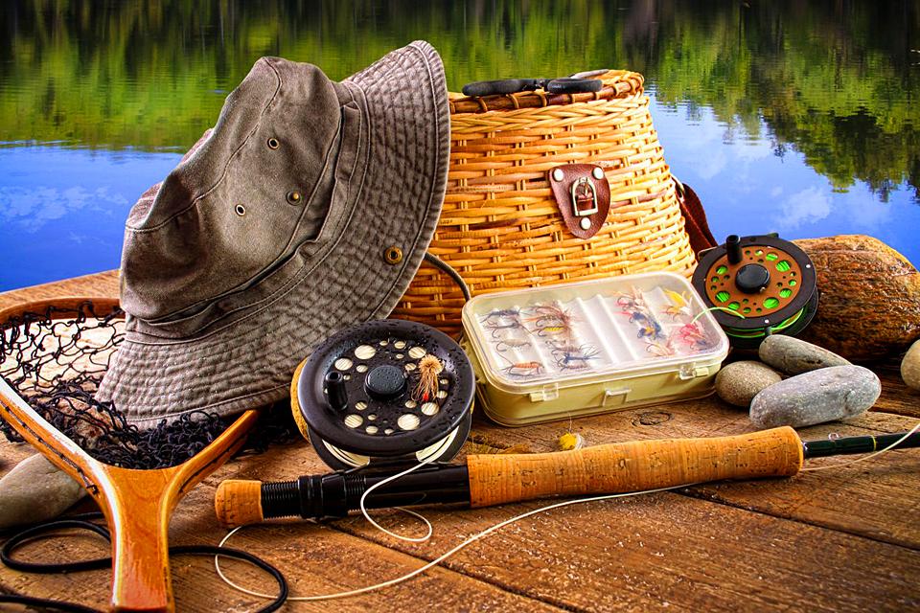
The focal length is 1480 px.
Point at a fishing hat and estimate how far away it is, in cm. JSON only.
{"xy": [278, 234], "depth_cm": 84.5}
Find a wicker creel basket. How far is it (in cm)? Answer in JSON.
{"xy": [525, 206], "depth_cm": 91.3}
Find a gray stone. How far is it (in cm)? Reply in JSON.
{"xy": [816, 397], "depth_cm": 82.3}
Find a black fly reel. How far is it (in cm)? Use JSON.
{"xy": [385, 396], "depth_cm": 77.4}
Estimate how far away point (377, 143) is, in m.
0.877
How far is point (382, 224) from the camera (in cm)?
86.8
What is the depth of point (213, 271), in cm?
83.3
